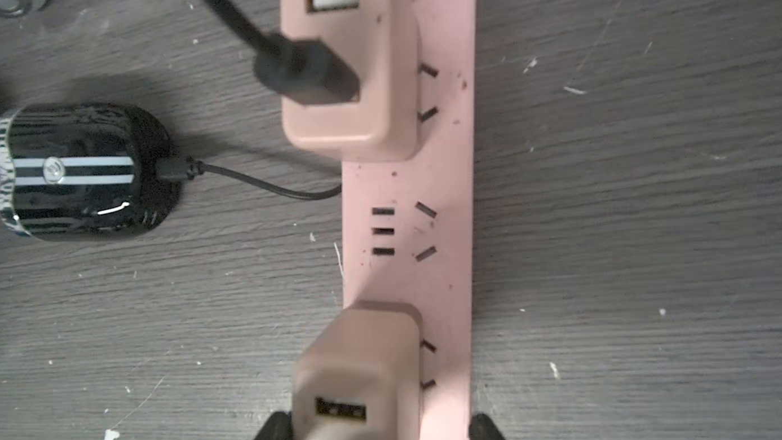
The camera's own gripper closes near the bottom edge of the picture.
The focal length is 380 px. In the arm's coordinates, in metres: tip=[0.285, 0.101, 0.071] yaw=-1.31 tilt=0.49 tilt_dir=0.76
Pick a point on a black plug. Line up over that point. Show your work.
Black plug: pixel (306, 72)
Where the gripper would land: (397, 430)
Offset right in the image ~ -0.014 m
Offset up in the image ~ 0.077 m
Image right, in the arm's axes = (cos(yaw), sin(yaw)) = (cos(-1.31), sin(-1.31)) = (0.258, -0.966)
Image up, in the arm's axes = (-sin(yaw), cos(yaw)) = (0.966, 0.258)
Move = offset right * image right + offset up * image up = -0.014 * (0.258, -0.966) + 0.077 * (0.966, 0.258) = (0.071, 0.033) m
Target = tip + move = (0.285, 0.101) + (0.071, 0.033) = (0.356, 0.134) m
Distance to move = sqrt(0.071**2 + 0.033**2) = 0.078 m
Lined up before the move (within 0.02 m)? 0.078 >= 0.02, so no
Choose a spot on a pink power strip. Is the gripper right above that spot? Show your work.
Pink power strip: pixel (408, 264)
Where the gripper would land: (397, 430)
Offset right in the image ~ -0.003 m
Offset up in the image ~ 0.035 m
Image right, in the arm's axes = (cos(yaw), sin(yaw)) = (cos(-1.31), sin(-1.31)) = (0.258, -0.966)
Image up, in the arm's axes = (-sin(yaw), cos(yaw)) = (0.966, 0.258)
Move = offset right * image right + offset up * image up = -0.003 * (0.258, -0.966) + 0.035 * (0.966, 0.258) = (0.033, 0.012) m
Target = tip + move = (0.285, 0.101) + (0.033, 0.012) = (0.318, 0.113) m
Distance to move = sqrt(0.033**2 + 0.012**2) = 0.035 m
Lined up (within 0.02 m)? 0.035 >= 0.02, so no
